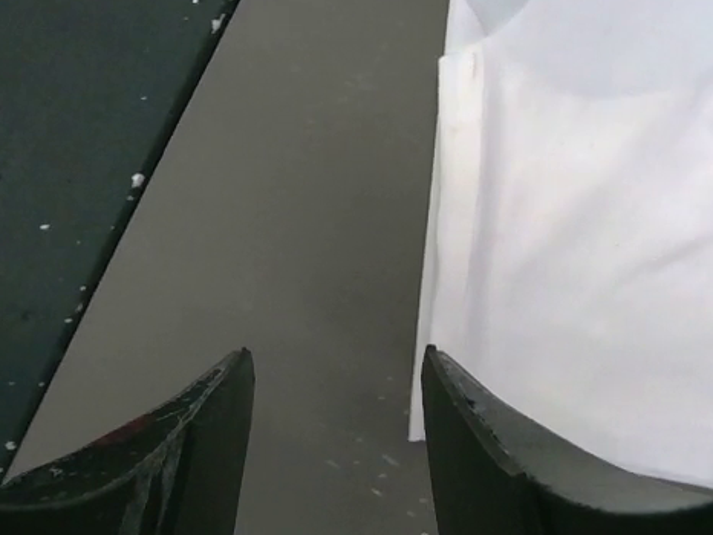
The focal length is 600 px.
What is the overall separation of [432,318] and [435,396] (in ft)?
0.236

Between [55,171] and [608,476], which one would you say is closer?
[608,476]

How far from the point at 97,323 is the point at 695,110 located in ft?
0.673

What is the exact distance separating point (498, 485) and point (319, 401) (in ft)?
0.421

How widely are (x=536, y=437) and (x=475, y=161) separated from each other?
11.6cm

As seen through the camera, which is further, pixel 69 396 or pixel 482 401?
pixel 69 396

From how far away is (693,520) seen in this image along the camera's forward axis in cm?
4.0

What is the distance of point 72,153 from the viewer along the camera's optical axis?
7.30 inches

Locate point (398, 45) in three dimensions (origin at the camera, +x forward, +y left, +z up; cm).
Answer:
(18.7, -1.3, 6.8)

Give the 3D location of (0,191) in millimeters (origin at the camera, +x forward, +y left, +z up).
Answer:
(186, 111, 24)

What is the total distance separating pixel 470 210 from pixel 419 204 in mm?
16

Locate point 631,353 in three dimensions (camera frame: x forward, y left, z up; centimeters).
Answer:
(20.0, -9.2, -2.9)

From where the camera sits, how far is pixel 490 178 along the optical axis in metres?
0.193

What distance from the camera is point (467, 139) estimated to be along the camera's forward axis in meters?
0.191

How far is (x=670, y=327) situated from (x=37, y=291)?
0.209 meters

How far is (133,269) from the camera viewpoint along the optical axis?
0.635ft

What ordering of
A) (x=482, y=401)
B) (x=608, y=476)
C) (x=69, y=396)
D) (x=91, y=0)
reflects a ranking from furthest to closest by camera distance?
(x=69, y=396)
(x=91, y=0)
(x=482, y=401)
(x=608, y=476)

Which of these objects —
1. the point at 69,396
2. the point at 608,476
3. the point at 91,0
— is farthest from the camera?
the point at 69,396

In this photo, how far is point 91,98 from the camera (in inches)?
7.20

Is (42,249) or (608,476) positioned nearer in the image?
(608,476)

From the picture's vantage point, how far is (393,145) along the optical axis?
0.191 meters

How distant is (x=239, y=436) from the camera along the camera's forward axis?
0.128m

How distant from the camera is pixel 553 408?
0.668 ft
